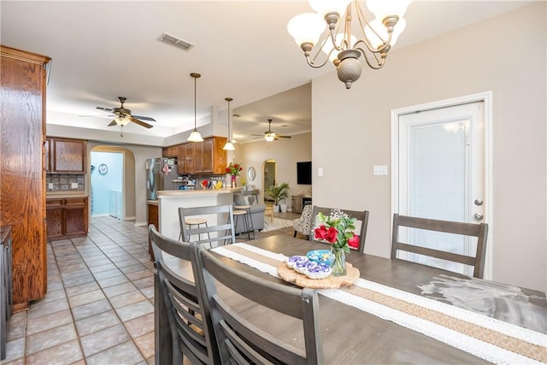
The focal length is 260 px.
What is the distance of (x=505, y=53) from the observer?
2.28 meters

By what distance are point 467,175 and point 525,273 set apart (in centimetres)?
93

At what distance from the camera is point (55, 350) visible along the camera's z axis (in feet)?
6.23

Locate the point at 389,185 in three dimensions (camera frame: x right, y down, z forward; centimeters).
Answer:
(134, 4, 299)

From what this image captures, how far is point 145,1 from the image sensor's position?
2148 mm

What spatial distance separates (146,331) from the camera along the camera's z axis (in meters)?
2.13

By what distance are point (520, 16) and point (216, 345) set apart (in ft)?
10.9

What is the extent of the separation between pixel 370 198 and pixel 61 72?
14.7 feet

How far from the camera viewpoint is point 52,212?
543cm

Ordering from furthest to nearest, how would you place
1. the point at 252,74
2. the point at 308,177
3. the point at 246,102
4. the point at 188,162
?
the point at 308,177, the point at 188,162, the point at 246,102, the point at 252,74

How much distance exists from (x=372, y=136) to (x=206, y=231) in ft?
7.43

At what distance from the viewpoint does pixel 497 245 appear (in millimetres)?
2316

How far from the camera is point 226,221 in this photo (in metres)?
4.77

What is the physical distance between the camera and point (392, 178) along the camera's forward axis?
296cm

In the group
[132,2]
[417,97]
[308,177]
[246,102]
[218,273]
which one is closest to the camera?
[218,273]

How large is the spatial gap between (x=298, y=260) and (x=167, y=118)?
6.25 m

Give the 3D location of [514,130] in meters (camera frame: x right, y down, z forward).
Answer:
(2.08, -0.45, 2.24)

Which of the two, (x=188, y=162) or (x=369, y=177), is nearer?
(x=369, y=177)

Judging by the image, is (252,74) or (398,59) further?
(252,74)

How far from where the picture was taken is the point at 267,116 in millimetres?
6855

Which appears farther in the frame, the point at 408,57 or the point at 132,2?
the point at 408,57

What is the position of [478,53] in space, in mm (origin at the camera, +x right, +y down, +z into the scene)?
(1907, -1202, 2414)

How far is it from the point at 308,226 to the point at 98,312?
3053mm
